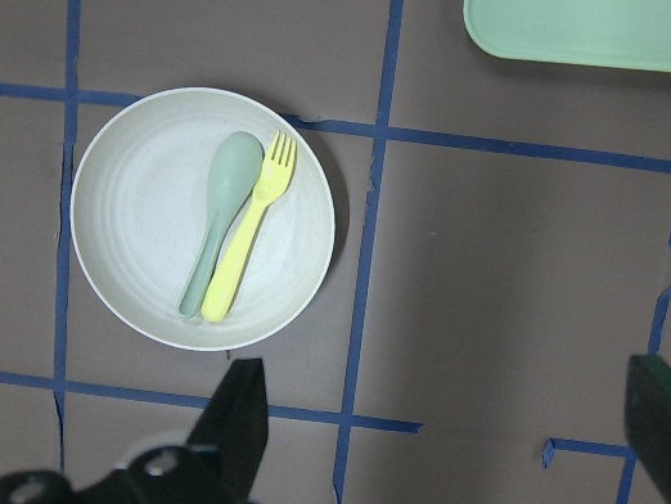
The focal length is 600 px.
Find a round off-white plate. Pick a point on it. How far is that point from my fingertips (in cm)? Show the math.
Where the fingertips would meet: pixel (444, 372), depth ≈ 15.9 cm
Round off-white plate: pixel (138, 196), depth ≈ 46.7 cm
Forward = object depth - fingertip depth = 46.7 - 15.9 = 30.8 cm
Right of the fingertips ≈ -21.6 cm
Down from the fingertips ≈ -6.2 cm
Distance = sqrt(forward^2 + right^2 + down^2) = sqrt(30.8^2 + (-21.6)^2 + (-6.2)^2) = 38.1 cm
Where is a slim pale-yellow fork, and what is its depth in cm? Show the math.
Pixel: (280, 158)
Opposite edges: (210, 320), (291, 137)
Size in pixels = sqrt((291 - 210)^2 + (320 - 137)^2) = 200 px
Real size ≈ 15.6 cm
Distance from the camera = focal length * real size / size in pixels = 600 * 15.6 / 200 = 46.8 cm
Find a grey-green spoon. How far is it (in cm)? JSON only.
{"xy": [238, 158], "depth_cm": 45.3}
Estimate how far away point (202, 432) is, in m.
0.111
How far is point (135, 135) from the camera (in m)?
0.448
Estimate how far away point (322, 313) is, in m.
0.486
